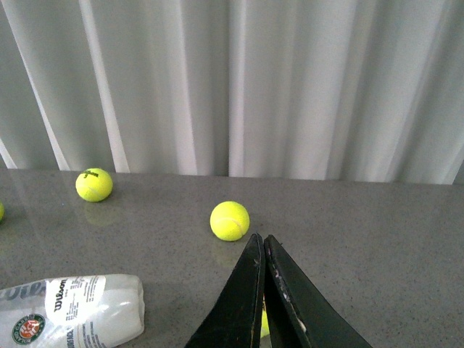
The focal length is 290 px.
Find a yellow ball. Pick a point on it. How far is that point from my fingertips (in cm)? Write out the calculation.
Where the fingertips would meet: pixel (255, 242), depth ≈ 10.0 cm
Yellow ball: pixel (94, 183), depth ≈ 57.2 cm
Ahead = object depth − fingertip depth = 57.2 − 10.0 = 47.2 cm
Right of the fingertips ≈ -28.2 cm
Down from the fingertips ≈ -1.1 cm
Straight-line distance = √(ahead² + right² + down²) = √(47.2² + (-28.2)² + (-1.1)²) = 55.0 cm
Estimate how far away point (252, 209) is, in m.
0.585
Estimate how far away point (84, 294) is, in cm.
32.1
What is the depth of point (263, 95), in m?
0.606
